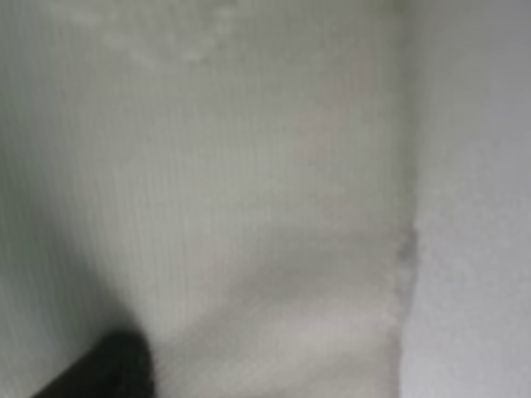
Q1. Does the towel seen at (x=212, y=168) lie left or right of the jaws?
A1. Left

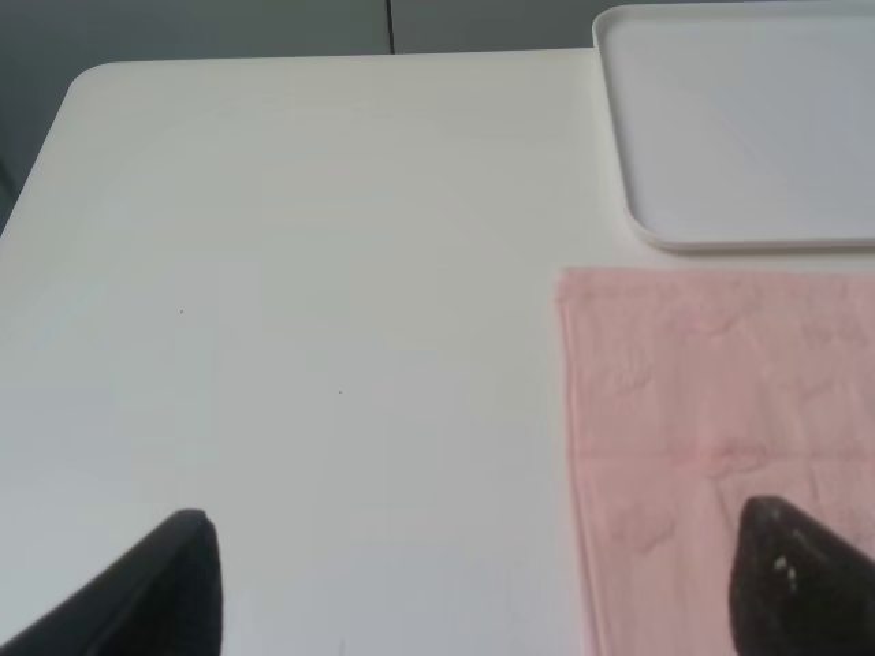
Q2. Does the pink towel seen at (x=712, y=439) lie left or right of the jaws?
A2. Right

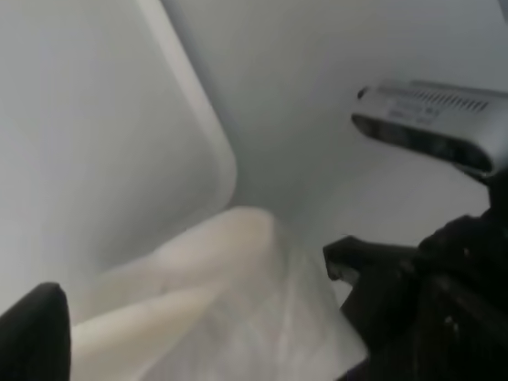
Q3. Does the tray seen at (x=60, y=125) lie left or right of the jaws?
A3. Left

